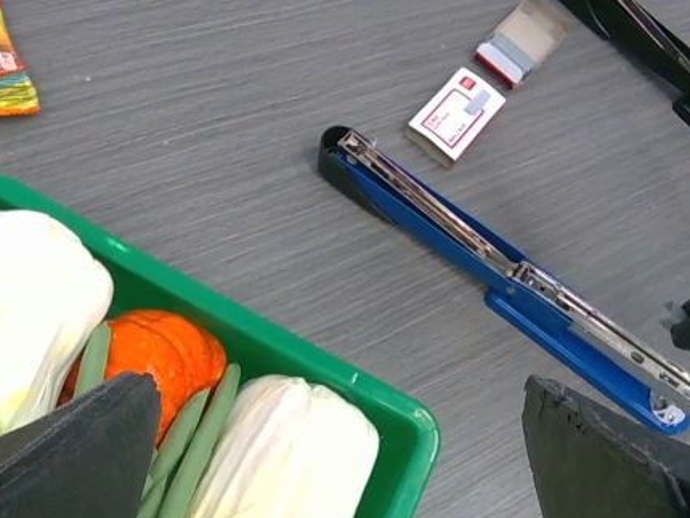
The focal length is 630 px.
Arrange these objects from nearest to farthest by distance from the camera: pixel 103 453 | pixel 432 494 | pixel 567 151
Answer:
1. pixel 103 453
2. pixel 432 494
3. pixel 567 151

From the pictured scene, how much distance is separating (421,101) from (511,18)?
115 millimetres

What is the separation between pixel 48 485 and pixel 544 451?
0.095 metres

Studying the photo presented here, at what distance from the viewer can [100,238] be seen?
284 millimetres

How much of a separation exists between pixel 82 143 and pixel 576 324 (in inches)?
12.07

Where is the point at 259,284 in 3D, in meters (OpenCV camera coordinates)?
(-0.049, 0.015, 0.360)

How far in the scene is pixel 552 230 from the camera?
1.393 ft

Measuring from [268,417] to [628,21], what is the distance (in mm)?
413

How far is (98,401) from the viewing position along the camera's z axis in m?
0.119

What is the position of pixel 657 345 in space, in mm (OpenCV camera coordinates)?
(207, 57, 410)

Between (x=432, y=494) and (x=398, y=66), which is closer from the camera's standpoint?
(x=432, y=494)

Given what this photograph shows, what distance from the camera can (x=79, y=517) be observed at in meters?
0.102

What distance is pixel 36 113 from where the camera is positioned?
36.7cm

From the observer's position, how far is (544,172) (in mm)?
442

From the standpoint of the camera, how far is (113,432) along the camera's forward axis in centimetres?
11.9

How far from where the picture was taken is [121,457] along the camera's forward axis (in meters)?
0.122

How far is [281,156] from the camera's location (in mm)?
396

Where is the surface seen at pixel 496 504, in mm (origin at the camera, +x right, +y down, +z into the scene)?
(85, 138, 342)

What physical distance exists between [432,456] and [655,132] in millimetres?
338

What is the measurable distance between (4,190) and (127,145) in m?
0.099

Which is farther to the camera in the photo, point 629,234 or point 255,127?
point 629,234

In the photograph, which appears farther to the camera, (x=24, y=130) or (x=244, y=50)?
(x=244, y=50)

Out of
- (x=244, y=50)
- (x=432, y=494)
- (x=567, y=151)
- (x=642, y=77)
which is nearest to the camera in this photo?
(x=432, y=494)
